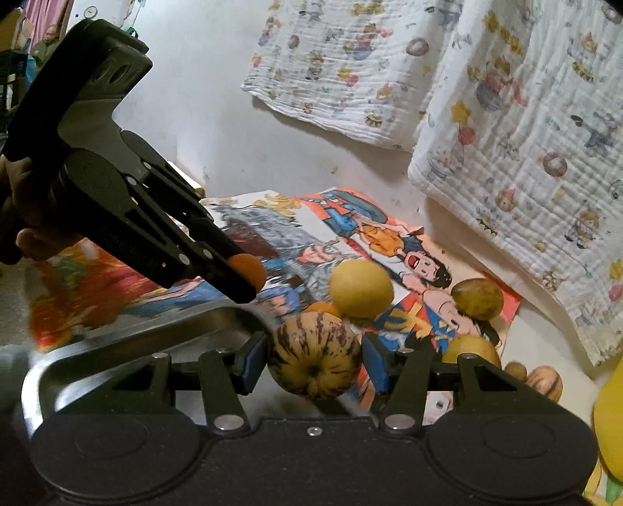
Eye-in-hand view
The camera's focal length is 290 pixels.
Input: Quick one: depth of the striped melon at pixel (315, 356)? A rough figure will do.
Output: 12 centimetres from the camera.
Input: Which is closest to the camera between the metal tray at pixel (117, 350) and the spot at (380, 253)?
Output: Pretty sure it's the metal tray at pixel (117, 350).
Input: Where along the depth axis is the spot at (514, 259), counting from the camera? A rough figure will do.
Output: Depth: 34 centimetres.
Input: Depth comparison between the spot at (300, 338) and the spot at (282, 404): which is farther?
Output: The spot at (282, 404), I'd say.
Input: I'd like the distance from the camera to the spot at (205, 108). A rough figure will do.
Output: Estimated at 84 centimetres.
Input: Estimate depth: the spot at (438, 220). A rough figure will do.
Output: Somewhere near 41 centimetres.
